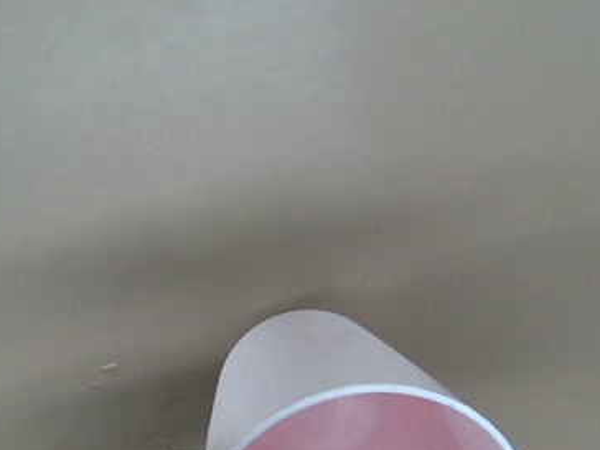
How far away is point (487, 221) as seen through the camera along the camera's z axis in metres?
0.271

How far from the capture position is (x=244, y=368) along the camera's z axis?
183 mm

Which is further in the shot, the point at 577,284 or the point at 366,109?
the point at 577,284

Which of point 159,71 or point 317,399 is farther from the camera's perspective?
point 159,71

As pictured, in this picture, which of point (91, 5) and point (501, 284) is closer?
point (91, 5)

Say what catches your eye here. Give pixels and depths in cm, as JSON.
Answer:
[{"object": "cup", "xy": [294, 368], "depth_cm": 15.9}]

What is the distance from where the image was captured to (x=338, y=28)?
0.824ft

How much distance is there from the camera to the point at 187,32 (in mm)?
244

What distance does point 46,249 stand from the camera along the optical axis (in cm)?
25.0

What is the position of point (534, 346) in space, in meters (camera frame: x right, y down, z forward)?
(0.101, 0.053, 0.284)

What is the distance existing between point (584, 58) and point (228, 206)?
0.153 meters

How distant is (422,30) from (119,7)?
117 mm

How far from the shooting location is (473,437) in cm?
16.3

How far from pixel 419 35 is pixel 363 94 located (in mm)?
31

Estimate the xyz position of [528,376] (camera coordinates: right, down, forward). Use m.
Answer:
(0.099, 0.067, 0.286)

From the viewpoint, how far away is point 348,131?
25.8 cm

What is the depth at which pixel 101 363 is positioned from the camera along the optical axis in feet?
0.853

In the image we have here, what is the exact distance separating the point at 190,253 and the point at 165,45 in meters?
0.082
